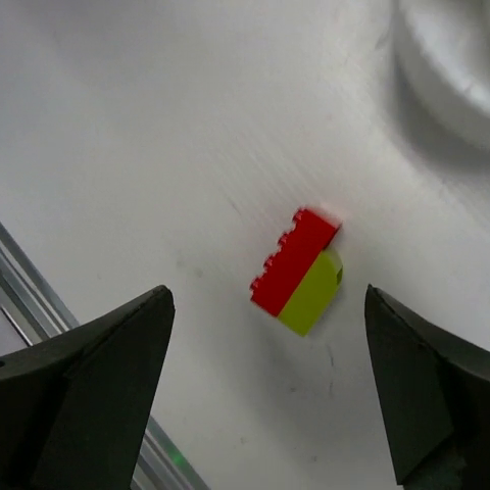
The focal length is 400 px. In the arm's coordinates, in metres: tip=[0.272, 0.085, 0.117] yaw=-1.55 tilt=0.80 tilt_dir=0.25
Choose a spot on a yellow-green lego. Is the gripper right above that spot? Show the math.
Yellow-green lego: at (310, 298)
Going straight down, the gripper lands at: (305, 266)
Gap right in the picture: about 0.004 m
Gap up in the picture: about -0.018 m
Picture right, in the arm's axes = (cos(yaw), sin(yaw)) = (cos(-1.55), sin(-1.55)) = (0.021, -1.000)
Picture up, in the arm's axes = (-sin(yaw), cos(yaw)) = (1.000, 0.021)
Move = gap right * picture right + gap up * picture up = 0.004 * (0.021, -1.000) + (-0.018) * (1.000, 0.021) = (-0.018, -0.004) m
New position = tip + move = (0.272, 0.085) + (-0.018, -0.004) = (0.254, 0.081) m
Distance to move = sqrt((-0.018)^2 + (-0.004)^2) = 0.018 m
Lined up (within 0.02 m)? 0.018 < 0.02, so yes
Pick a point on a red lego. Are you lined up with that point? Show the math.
Red lego: at (301, 244)
Going straight down, the gripper lands at: (305, 266)
Gap right in the picture: about -0.002 m
Gap up in the picture: about 0.012 m
Picture right, in the arm's axes = (cos(yaw), sin(yaw)) = (cos(-1.55), sin(-1.55)) = (0.021, -1.000)
Picture up, in the arm's axes = (-sin(yaw), cos(yaw)) = (1.000, 0.021)
Move = gap right * picture right + gap up * picture up = -0.002 * (0.021, -1.000) + 0.012 * (1.000, 0.021) = (0.012, 0.002) m
New position = tip + move = (0.272, 0.085) + (0.012, 0.002) = (0.284, 0.087) m
Distance to move = sqrt(0.012^2 + 0.002^2) = 0.012 m
Lined up (within 0.02 m)? 0.012 < 0.02, so yes
